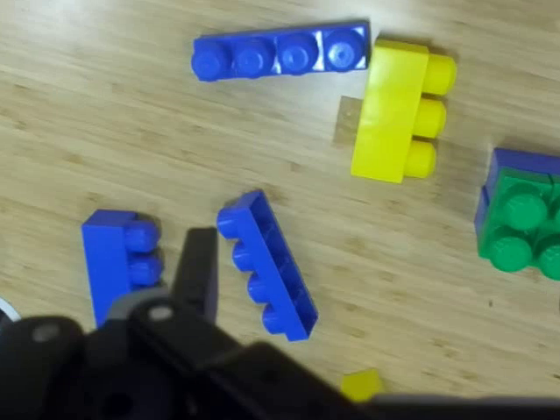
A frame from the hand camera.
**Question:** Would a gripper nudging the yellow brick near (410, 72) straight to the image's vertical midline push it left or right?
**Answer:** left

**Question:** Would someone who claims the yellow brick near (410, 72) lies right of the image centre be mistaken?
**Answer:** no

